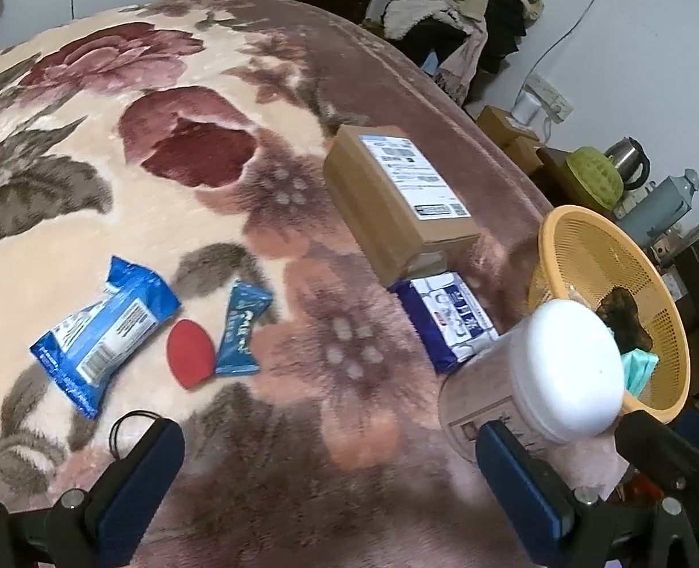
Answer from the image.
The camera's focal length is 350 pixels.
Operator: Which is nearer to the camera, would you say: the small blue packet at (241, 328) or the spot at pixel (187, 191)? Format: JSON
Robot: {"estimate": "small blue packet at (241, 328)"}
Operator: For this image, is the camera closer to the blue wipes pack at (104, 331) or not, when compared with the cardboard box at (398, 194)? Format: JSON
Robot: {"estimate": true}
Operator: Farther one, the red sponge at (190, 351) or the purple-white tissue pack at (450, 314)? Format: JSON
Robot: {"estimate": "purple-white tissue pack"}
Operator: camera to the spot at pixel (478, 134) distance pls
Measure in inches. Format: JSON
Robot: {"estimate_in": 22.4}
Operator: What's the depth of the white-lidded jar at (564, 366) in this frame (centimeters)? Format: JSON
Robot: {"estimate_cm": 18.5}
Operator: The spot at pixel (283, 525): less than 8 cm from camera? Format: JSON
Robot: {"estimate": false}
